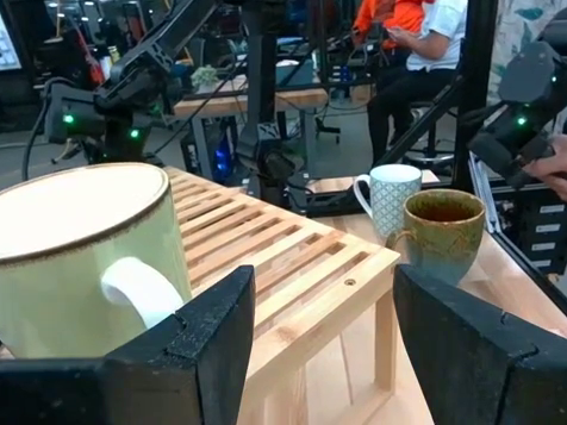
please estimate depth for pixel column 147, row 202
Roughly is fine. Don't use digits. Seventeen centimetres
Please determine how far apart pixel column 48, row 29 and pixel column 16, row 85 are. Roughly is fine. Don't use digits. Ninety-four centimetres
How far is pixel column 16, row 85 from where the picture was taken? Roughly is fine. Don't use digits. Four hundred forty centimetres
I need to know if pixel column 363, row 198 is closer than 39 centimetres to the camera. No
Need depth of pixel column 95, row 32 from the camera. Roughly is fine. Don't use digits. Three hundred ninety-four centimetres
